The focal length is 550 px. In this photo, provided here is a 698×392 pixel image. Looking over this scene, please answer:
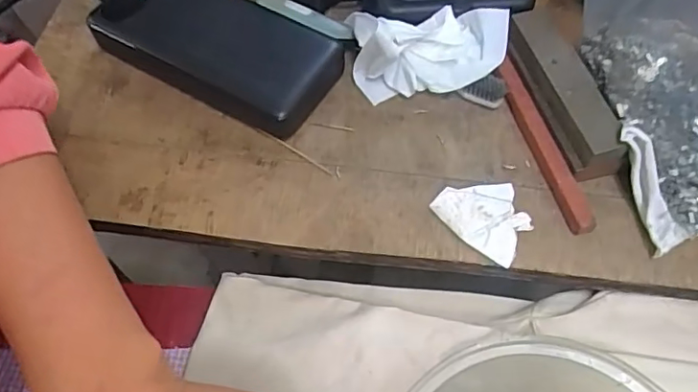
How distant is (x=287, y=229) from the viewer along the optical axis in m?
0.31

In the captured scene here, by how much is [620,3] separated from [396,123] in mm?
149

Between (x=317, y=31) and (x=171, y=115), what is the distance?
4.22 inches

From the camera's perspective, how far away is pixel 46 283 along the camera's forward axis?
0.794 feet

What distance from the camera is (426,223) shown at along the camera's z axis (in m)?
0.31

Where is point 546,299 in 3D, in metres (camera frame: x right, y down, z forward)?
(0.114, 0.060, 0.316)

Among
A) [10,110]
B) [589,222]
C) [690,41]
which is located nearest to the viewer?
[10,110]

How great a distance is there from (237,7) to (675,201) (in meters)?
0.29

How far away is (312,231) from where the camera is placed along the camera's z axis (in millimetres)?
310

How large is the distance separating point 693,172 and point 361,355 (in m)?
0.20

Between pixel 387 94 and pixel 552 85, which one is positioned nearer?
pixel 552 85

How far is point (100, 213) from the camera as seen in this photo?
31.6cm

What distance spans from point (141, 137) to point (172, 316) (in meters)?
0.11

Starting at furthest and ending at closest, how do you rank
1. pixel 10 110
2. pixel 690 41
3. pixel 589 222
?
1. pixel 690 41
2. pixel 589 222
3. pixel 10 110

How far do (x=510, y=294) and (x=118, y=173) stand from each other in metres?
0.24

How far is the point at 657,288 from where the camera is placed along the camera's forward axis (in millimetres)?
297

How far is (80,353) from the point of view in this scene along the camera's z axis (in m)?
0.23

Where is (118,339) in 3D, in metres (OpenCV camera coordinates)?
(-0.100, 0.063, 0.245)

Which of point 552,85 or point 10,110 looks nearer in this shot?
point 10,110

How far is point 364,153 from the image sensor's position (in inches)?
13.21

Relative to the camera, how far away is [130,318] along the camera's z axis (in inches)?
10.15

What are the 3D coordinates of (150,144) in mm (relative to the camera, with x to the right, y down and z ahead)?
(-120, -31, 340)

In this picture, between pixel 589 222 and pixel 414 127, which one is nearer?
pixel 589 222
